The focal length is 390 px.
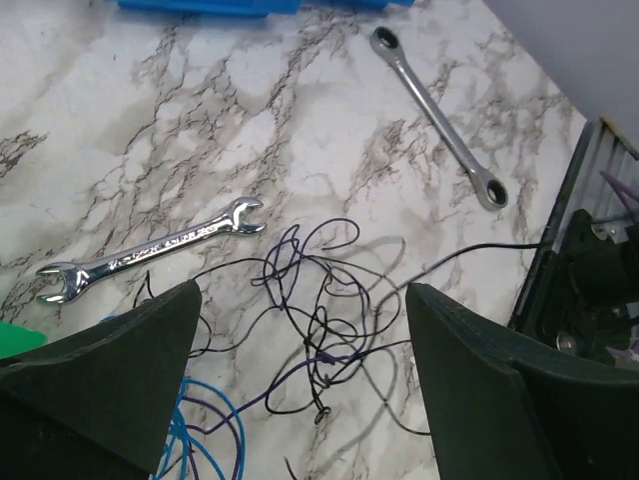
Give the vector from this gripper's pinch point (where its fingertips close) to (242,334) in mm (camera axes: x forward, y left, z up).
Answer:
(116, 48, -42)

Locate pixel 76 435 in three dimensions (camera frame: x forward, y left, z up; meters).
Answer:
(0.073, 0.047, -0.036)

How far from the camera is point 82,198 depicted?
246 mm

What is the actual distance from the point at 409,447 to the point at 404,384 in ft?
0.149

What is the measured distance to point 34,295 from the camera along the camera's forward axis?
8.66 inches

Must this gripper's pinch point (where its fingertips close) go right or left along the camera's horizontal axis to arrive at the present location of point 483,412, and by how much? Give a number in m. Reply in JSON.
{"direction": "right", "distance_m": 0.041}

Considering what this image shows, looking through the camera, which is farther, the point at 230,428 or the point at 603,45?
the point at 603,45

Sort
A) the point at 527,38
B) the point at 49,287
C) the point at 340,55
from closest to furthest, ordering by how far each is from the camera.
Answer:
the point at 49,287 < the point at 340,55 < the point at 527,38

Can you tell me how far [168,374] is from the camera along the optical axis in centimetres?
11.7

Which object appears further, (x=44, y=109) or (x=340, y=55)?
(x=340, y=55)

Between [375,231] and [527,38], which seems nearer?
[375,231]

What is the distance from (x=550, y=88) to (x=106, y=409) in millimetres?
658

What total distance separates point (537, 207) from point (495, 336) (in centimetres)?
42.8

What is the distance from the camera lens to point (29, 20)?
26.4 cm

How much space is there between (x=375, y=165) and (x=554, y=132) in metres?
0.320

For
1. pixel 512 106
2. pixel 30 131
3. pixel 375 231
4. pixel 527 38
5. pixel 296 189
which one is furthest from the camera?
pixel 527 38

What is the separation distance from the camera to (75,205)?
24.3 cm

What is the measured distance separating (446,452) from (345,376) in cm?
18.7

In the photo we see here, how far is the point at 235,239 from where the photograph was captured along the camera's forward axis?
0.928 ft

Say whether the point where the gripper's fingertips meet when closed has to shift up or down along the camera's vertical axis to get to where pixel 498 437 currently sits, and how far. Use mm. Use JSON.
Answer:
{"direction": "down", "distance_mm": 20}

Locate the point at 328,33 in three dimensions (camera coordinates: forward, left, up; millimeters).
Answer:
(388, -7, 211)

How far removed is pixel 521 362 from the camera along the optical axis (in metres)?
0.075

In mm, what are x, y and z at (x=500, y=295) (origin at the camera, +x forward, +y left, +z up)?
(386, -177, -50)

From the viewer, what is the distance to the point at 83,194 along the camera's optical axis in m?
0.247

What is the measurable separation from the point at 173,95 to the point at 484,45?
1.383ft

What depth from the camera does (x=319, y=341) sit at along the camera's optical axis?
28.8 cm

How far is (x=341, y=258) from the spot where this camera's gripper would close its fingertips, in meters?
0.170
